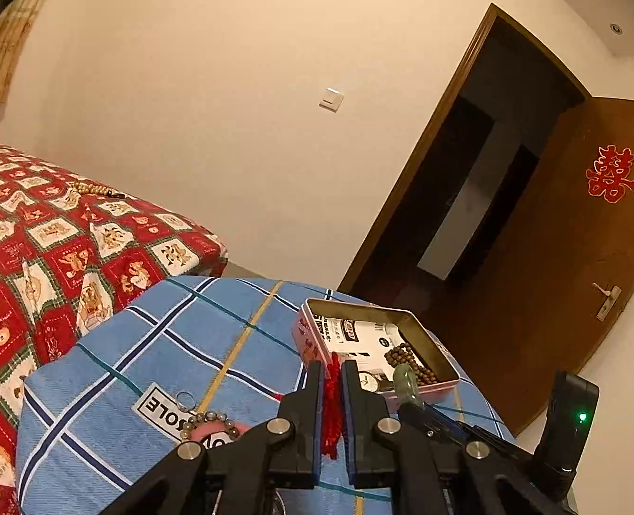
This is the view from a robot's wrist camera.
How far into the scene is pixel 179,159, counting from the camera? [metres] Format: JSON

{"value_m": 1.27}

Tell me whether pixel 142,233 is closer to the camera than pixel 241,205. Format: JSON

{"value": true}

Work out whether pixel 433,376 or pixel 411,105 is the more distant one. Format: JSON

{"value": "pixel 411,105"}

